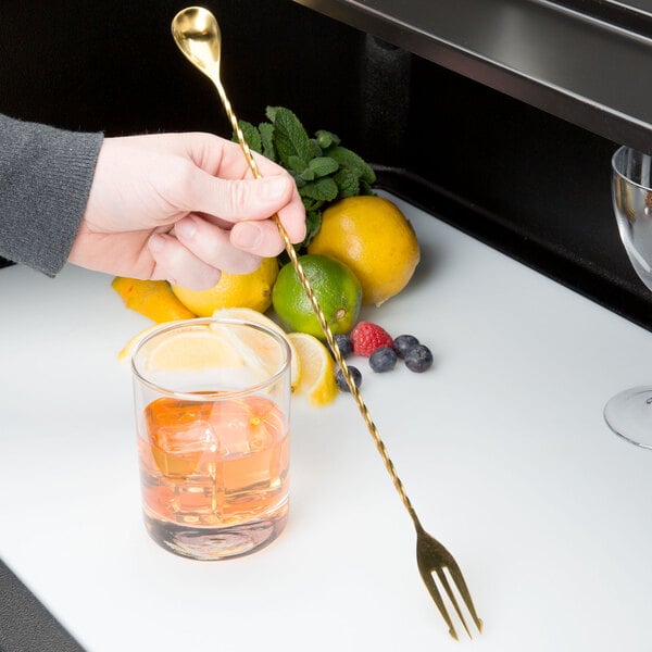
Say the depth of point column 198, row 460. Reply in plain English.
32.9 inches.

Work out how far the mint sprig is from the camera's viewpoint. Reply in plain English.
Approximately 42.1 inches.

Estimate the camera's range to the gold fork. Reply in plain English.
Depth: 32.2 inches.

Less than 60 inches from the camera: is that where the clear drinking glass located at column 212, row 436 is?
yes

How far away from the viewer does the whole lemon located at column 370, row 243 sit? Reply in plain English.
41.4 inches.

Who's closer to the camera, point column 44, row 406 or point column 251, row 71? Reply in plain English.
Point column 44, row 406, it seems.

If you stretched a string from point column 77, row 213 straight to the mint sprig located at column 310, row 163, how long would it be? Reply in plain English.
Around 7.7 inches.

